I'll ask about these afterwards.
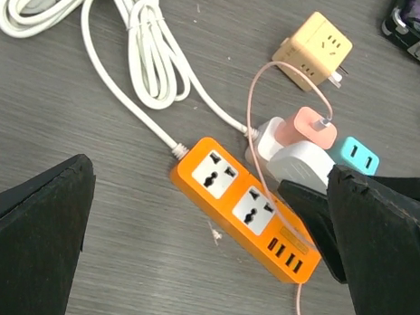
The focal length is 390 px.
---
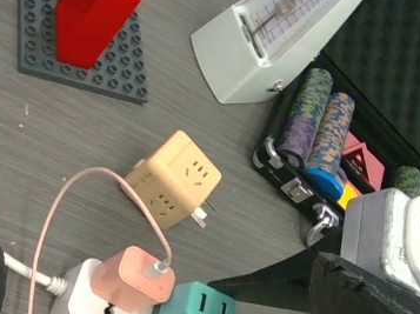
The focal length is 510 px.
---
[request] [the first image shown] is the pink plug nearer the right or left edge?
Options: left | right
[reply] right
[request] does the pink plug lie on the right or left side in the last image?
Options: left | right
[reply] left
